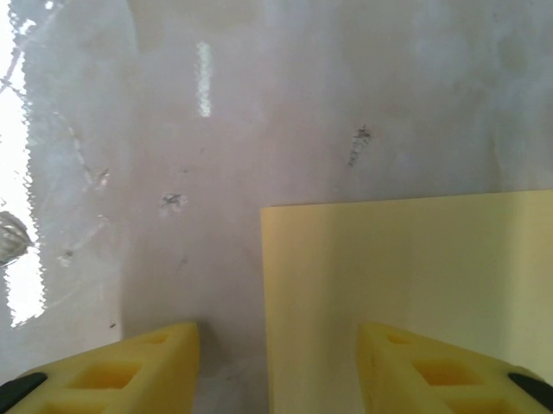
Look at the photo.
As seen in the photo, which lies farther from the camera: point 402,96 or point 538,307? point 538,307
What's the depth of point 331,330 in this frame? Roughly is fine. 4 inches
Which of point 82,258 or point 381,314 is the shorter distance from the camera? point 82,258
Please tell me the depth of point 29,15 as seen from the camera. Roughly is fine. 3 inches
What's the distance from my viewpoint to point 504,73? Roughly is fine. 4 inches
